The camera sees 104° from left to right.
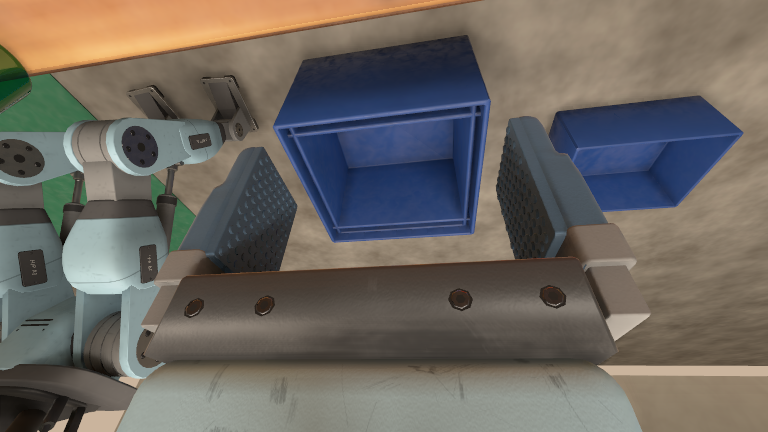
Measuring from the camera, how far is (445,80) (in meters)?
0.782

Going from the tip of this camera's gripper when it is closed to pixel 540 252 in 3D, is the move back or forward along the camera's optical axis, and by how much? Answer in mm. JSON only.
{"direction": "back", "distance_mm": 43}

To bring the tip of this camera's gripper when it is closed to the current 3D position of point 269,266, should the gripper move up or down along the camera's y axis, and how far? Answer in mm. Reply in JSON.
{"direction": "down", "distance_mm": 40}

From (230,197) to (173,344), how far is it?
0.053m

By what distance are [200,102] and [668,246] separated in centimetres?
255.3

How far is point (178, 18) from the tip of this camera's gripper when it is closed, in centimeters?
22.9

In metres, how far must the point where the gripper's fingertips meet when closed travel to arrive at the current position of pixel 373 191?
1.127

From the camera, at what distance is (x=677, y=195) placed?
3.852 ft

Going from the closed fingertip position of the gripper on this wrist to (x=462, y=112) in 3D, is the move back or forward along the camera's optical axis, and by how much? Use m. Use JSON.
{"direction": "forward", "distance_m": 0.637}

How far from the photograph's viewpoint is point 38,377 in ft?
1.852

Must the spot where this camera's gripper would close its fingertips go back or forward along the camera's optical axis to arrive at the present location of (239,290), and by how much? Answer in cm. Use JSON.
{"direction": "back", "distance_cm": 5.8}

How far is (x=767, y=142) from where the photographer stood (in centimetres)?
120.0

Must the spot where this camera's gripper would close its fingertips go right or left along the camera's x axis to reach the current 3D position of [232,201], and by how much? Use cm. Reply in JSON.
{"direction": "left", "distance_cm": 5.3}

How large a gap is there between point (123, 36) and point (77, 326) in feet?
2.352

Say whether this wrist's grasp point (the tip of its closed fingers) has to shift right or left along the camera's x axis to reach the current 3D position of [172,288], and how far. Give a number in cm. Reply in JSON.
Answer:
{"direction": "left", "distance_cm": 6.0}

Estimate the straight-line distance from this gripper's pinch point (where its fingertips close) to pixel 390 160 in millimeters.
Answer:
1217

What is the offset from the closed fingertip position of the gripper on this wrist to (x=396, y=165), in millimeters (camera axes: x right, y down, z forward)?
(54, -204, 1201)

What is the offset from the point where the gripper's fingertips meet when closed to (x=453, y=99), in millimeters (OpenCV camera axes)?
(166, -259, 591)

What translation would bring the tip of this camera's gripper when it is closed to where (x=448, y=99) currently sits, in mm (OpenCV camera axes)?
(155, -261, 595)

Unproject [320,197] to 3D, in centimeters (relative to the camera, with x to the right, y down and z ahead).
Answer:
(-22.4, -6.5, 105.9)
